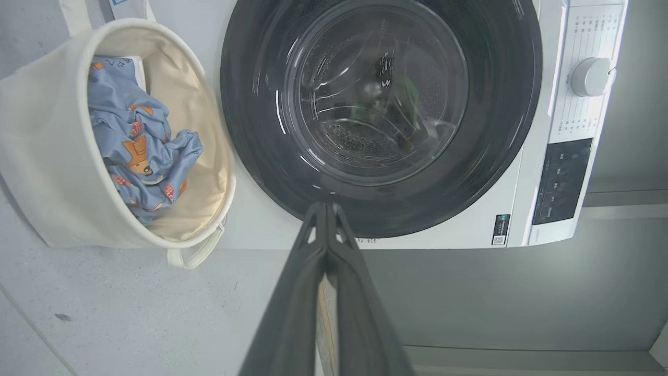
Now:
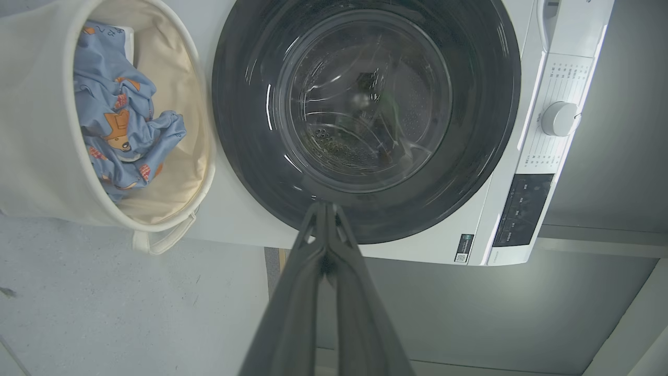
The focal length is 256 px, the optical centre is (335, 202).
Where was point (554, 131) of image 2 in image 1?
[587, 92]
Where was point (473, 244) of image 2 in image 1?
[510, 224]
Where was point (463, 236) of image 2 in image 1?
[498, 217]
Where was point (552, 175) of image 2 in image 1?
[590, 140]
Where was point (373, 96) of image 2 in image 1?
[385, 83]
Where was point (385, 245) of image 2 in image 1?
[416, 236]
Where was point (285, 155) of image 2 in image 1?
[301, 157]
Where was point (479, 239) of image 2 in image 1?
[517, 219]
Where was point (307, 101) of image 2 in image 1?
[316, 99]
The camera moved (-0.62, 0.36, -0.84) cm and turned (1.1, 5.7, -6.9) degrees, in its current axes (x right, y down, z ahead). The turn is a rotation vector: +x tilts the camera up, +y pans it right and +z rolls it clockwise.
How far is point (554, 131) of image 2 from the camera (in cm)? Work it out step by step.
In image 1: (587, 92)
Lens distortion: too large to triangulate
Depth: about 41.9 cm
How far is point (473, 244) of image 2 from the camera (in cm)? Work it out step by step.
In image 1: (510, 224)
Lens distortion: small
Without the rotation = (510, 224) rotated by (-1.1, -5.7, 6.9) degrees = (471, 246)
Shift in x = 471 - 473 = -2 px, too small to triangulate
Depth: about 51.8 cm
